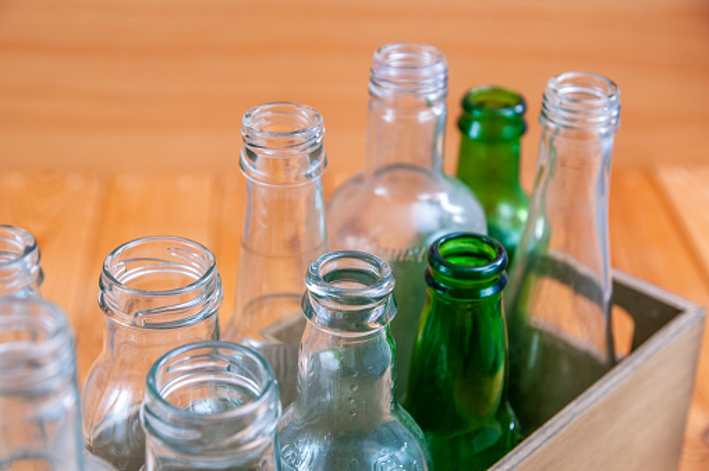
(1) From where this photo was taken, how far away is the bottle mouth at x=212, y=400 in cm?
Solution: 41.6
(2) Which one is closer to the lens, the surface at x=563, y=234 or the surface at x=87, y=287, in this image?
Solution: surface at x=563, y=234
(3) From the camera, how far is the glass bottle at x=564, y=254 in cm?
Solution: 55.3
(4) Which would the camera see as farther away: the dark green bottle at x=495, y=159 or the surface at x=332, y=376?
Solution: dark green bottle at x=495, y=159
